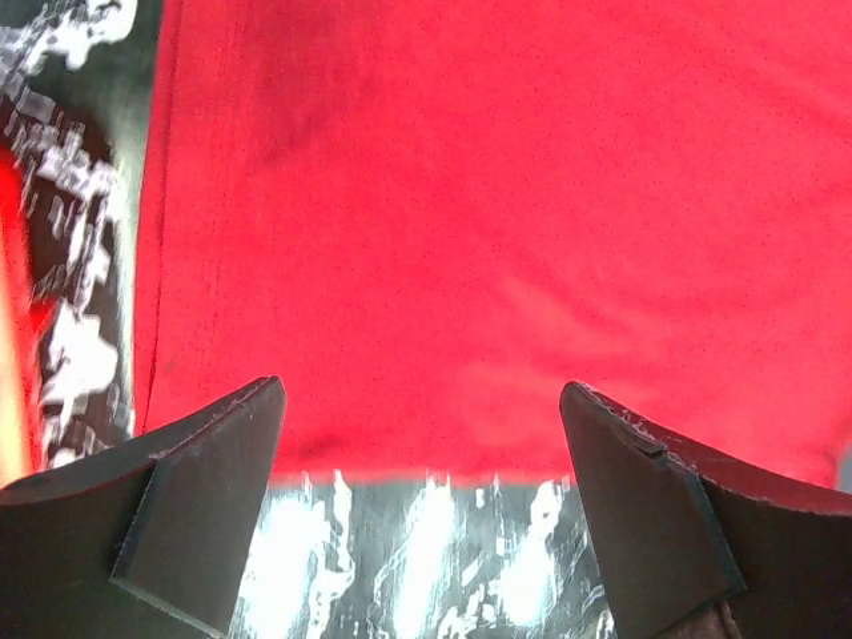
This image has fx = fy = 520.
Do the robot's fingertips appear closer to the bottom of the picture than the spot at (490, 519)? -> No
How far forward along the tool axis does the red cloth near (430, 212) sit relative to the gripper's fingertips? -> Roughly 128 mm
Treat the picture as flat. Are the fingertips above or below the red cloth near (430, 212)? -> Below
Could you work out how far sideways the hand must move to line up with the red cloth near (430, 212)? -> Right: 2 mm
